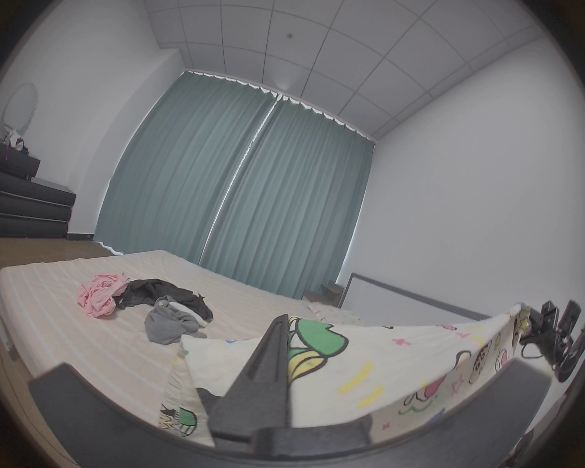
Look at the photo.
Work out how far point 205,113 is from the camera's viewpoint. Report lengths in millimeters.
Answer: Somewhere near 1677 mm.
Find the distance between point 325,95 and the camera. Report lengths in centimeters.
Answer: Roughly 174.2 cm from the viewpoint.
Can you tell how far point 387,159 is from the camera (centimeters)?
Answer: I'd say 179.8 cm.
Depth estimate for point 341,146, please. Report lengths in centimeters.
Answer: About 208.3 cm.
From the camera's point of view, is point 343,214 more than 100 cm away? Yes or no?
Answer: yes
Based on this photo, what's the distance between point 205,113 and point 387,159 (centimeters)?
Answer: About 245.8 cm, straight-line.
